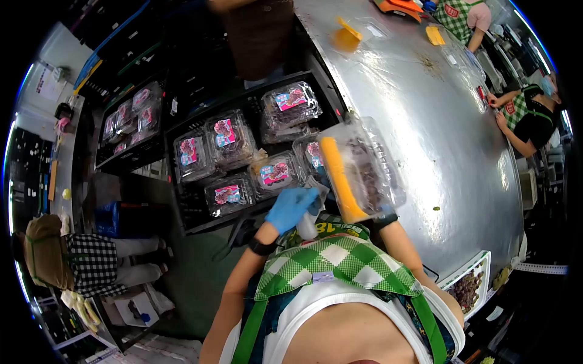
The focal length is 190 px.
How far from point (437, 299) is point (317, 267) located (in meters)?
0.167

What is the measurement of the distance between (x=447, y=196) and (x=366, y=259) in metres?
0.542

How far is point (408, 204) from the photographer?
50.5cm

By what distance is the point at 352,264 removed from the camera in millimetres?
222

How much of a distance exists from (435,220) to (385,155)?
1.445 ft

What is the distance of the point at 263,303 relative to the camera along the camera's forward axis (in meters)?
0.198

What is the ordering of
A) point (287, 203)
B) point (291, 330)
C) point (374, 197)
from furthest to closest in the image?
point (287, 203), point (374, 197), point (291, 330)

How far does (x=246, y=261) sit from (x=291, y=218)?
12.3 cm

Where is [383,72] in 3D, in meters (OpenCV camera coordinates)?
(0.360, -0.450, 0.566)

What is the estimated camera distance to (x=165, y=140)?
0.555 m

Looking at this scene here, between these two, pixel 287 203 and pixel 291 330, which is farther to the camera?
pixel 287 203

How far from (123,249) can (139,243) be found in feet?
0.527

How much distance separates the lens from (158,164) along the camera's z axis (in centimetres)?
111.9

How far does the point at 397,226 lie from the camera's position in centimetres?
35.3

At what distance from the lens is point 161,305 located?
1.124 metres

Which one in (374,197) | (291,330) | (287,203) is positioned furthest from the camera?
(287,203)

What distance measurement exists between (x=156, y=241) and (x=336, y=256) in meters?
1.636

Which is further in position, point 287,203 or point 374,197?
point 287,203

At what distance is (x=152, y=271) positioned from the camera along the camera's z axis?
3.796 ft

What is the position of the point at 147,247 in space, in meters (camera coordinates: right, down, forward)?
(-1.207, 0.503, 1.179)

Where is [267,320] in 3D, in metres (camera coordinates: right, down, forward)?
(-0.027, 0.151, 0.173)

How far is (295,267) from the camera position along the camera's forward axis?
23.5 cm
